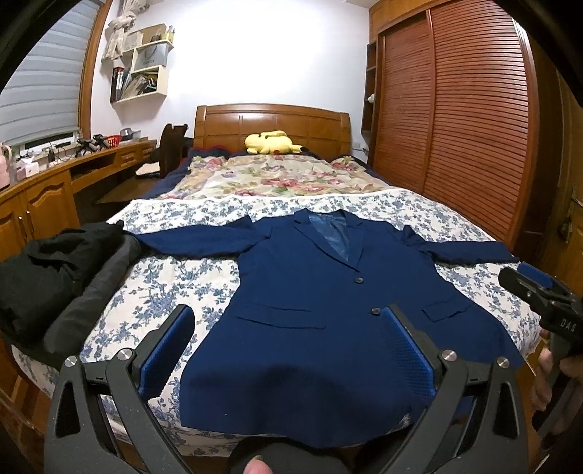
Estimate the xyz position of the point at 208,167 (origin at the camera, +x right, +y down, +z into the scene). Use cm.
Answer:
(-50.2, -49.5, 132.3)

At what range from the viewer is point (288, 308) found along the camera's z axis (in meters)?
0.33

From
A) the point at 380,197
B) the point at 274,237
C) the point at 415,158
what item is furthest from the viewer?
the point at 415,158

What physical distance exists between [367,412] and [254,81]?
2.21 m

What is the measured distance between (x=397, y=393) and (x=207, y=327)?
0.26 m

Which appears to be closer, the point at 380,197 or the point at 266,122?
the point at 380,197

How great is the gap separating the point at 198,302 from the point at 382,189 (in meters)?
0.94

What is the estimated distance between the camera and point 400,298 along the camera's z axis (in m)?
0.37

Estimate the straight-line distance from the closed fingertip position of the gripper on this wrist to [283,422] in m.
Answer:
0.15

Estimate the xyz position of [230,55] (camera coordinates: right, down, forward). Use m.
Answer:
(-0.507, -1.710, 1.443)

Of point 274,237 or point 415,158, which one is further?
point 415,158

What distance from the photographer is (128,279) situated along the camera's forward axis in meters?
0.37

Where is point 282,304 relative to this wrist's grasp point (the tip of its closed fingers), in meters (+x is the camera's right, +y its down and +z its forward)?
(-0.006, 0.055, 0.206)

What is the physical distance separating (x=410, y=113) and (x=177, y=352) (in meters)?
1.60

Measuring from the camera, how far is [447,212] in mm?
756

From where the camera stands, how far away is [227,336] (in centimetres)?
25.3

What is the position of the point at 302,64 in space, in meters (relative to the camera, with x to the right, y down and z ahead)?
(0.147, -1.661, 1.571)

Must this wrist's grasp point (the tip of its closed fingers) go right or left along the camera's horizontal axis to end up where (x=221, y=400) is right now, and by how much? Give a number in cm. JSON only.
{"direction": "left", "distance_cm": 6.3}

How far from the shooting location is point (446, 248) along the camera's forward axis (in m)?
0.51

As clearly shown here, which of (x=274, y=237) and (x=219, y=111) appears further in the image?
(x=219, y=111)

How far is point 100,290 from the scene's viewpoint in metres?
0.28

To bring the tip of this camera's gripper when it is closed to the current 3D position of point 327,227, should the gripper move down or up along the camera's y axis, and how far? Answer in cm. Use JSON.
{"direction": "up", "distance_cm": 8.6}

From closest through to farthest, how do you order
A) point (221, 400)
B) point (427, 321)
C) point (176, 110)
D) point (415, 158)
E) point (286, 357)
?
point (221, 400) < point (286, 357) < point (427, 321) < point (415, 158) < point (176, 110)

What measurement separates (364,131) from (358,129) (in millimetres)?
75

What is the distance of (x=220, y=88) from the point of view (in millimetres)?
1594

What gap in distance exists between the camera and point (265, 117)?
173.0 centimetres

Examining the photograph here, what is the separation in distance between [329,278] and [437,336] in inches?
8.93
